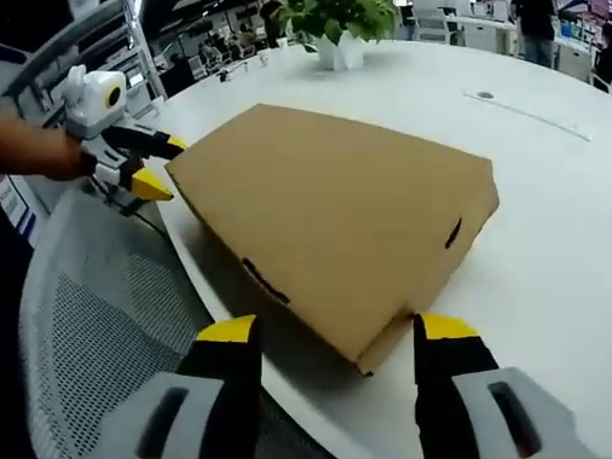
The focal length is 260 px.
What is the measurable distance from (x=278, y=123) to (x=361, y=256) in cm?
18.4

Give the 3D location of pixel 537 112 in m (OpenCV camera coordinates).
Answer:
(0.449, -0.221, 0.302)

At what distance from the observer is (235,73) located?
1.157 meters

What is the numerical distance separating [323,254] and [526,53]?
299.3cm

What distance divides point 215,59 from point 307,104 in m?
5.982

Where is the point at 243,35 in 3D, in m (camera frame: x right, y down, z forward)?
(-1.556, -4.283, 4.398)

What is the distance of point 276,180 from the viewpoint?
0.606 ft

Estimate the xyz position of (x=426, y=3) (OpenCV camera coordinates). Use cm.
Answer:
(226.5, -450.2, 311.6)

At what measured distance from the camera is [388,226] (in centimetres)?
13.0

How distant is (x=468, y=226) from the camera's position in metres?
0.131

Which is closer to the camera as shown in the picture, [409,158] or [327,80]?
[409,158]

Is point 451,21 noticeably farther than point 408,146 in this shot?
Yes

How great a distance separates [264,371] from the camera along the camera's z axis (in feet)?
0.595

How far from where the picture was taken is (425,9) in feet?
6.606

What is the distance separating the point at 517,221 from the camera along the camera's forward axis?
0.195 metres

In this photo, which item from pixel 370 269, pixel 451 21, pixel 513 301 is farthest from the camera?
pixel 451 21

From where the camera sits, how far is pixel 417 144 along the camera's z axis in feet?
0.536

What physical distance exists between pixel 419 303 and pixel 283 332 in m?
0.123

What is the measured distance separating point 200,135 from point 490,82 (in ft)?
2.453

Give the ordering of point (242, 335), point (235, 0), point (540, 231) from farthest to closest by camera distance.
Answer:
point (235, 0), point (540, 231), point (242, 335)

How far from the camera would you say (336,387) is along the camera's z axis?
0.525ft

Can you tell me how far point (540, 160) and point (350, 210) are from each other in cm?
32.1

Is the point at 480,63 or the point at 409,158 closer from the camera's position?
the point at 409,158
